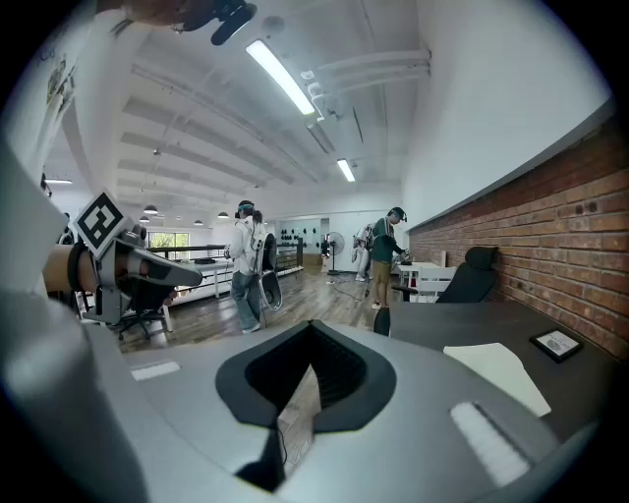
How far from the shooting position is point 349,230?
4843 millimetres

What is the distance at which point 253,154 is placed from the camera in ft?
11.58

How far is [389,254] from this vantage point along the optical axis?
6.408 feet

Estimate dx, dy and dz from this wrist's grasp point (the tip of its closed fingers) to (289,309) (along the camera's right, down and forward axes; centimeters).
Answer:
(-37.4, 95.1, 217.7)

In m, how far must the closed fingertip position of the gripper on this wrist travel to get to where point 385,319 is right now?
1.23

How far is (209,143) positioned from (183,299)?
352.4cm

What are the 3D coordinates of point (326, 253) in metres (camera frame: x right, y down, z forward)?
(0.497, 0.206, 5.269)

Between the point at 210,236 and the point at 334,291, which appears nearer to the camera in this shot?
the point at 334,291

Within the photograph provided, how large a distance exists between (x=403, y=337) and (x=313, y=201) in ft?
17.11

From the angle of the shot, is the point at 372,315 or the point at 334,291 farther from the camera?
the point at 334,291

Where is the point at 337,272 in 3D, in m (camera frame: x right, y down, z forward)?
(0.839, 0.831, 4.945)

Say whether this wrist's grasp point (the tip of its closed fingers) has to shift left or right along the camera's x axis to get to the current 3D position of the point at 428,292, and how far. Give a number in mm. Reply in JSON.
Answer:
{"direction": "right", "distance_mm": 1289}

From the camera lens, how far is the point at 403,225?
152.01 inches

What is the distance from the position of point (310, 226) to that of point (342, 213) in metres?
1.27

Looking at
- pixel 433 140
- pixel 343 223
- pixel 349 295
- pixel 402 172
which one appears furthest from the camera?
pixel 343 223

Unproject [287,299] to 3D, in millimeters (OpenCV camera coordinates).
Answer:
(-490, 983, 2743)

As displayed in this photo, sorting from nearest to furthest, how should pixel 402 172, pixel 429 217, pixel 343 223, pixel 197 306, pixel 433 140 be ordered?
pixel 433 140 < pixel 429 217 < pixel 197 306 < pixel 402 172 < pixel 343 223

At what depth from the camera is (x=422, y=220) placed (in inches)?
85.96

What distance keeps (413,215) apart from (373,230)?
1.51 meters

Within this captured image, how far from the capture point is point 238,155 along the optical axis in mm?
3243

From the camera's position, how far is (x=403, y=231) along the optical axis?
155.37 inches

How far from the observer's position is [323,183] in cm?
510.1

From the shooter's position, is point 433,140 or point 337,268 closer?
point 433,140

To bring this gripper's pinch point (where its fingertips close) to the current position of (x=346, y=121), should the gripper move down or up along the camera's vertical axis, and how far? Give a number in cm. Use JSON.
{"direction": "up", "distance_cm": 188.7}

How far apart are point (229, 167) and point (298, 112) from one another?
3019mm

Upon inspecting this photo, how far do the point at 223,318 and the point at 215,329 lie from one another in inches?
11.67

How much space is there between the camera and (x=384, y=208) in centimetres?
429.1
